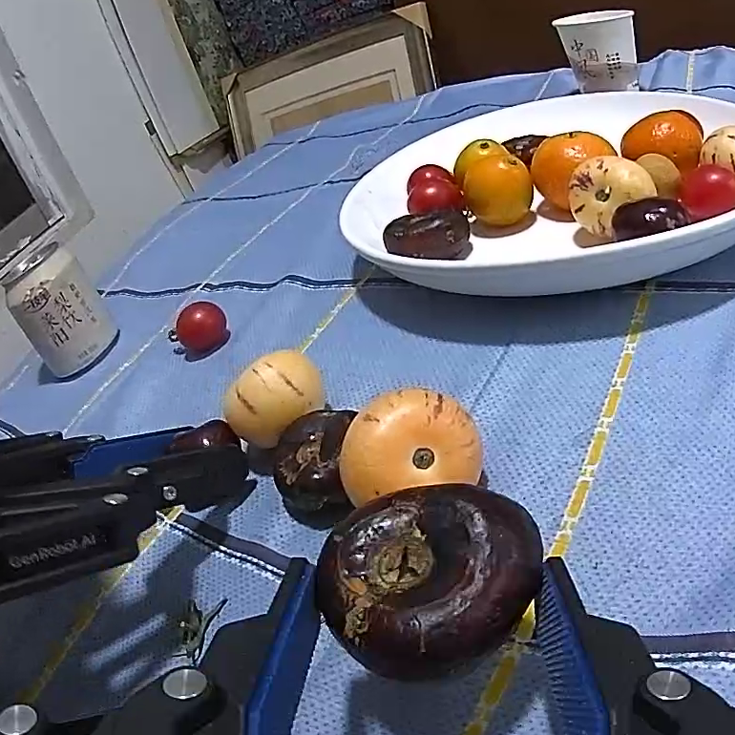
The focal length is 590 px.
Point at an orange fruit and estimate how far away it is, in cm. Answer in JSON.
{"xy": [556, 158], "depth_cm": 27.0}
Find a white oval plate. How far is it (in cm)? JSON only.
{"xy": [369, 206], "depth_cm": 32.7}
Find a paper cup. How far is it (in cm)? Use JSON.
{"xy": [598, 38], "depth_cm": 39.8}
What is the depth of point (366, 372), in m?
0.26
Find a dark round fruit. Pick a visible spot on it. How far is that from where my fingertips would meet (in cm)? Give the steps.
Where the fingertips would meet: at (435, 586), depth ≈ 12.9 cm
Dark round fruit: at (428, 577), depth ≈ 10.8 cm
Ahead = object depth - fingertip depth = 10.8 - 12.9 = -2.1 cm
Right of the fingertips ≈ -0.1 cm
Down from the fingertips ≈ -0.8 cm
Total distance = √(ahead² + right² + down²) = √((-2.1)² + (-0.1)² + (-0.8)²) = 2.2 cm
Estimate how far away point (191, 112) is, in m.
1.42
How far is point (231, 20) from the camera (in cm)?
138.8
